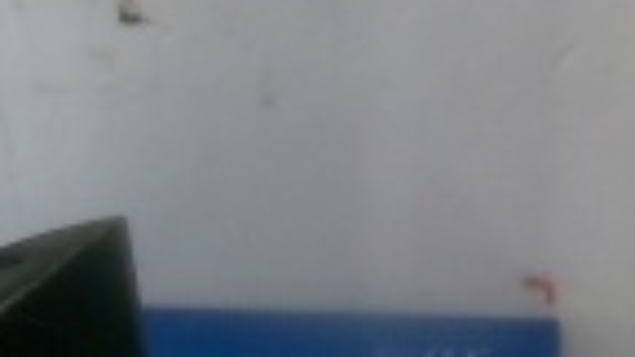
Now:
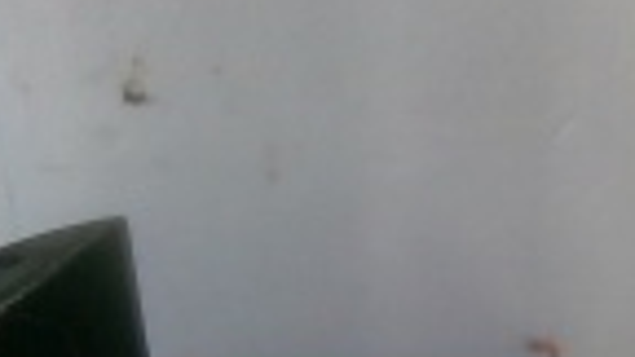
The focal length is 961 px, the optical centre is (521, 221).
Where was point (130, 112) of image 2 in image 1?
[125, 33]
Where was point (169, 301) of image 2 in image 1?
[162, 228]
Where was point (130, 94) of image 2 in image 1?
[126, 15]
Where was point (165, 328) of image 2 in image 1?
[156, 256]
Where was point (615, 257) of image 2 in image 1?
[614, 193]
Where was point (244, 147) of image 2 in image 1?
[241, 71]
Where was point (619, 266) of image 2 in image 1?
[618, 202]
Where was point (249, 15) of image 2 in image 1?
out of view
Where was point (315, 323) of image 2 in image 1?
[309, 254]
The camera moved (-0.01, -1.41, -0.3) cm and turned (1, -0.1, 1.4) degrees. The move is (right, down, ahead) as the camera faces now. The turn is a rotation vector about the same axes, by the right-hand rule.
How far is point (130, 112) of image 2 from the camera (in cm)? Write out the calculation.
In image 1: (125, 33)
Lens distortion: small
Corrected for the turn = (125, 33) rotated by (-1, 0.1, -1.4) degrees = (124, 60)
Disparity in y = 60 - 112 = -52 px
Pixels from centre = 60 - 221 = -161 px
Depth = (focal length · move down - pixels from centre · move ahead) / disparity = (961 · (-1.41) - (-161) · (-0.3)) / (-52) = (-1355.01 - 48.3) / (-52) = -1403.31 / (-52) = 27.0 cm
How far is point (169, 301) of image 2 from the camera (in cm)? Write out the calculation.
In image 1: (162, 228)
Lens distortion: small
Corrected for the turn = (162, 228) rotated by (-1, 0.1, -1.4) degrees = (164, 254)
Disparity in y = 254 - 301 = -47 px
Pixels from centre = 254 - 221 = 33 px
Depth = (focal length · move down - pixels from centre · move ahead) / disparity = (961 · (-1.41) - 33 · (-0.3)) / (-47) = (-1355.01 - (-9.9)) / (-47) = -1345.11 / (-47) = 28.6 cm
